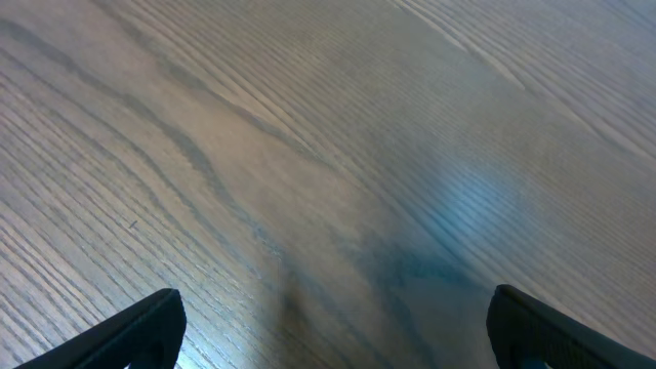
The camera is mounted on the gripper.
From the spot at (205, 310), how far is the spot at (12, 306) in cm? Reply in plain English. Going straight from the spot at (205, 310) to the spot at (12, 306) covers 9.7 centimetres.
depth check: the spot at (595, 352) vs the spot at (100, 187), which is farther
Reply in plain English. Checking the spot at (595, 352) against the spot at (100, 187), the farther from the camera turns out to be the spot at (100, 187).
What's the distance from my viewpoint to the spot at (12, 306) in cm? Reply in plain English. The estimated depth of the spot at (12, 306) from the camera is 17.2 centimetres.
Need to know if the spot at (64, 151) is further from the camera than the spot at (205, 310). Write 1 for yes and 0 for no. 1
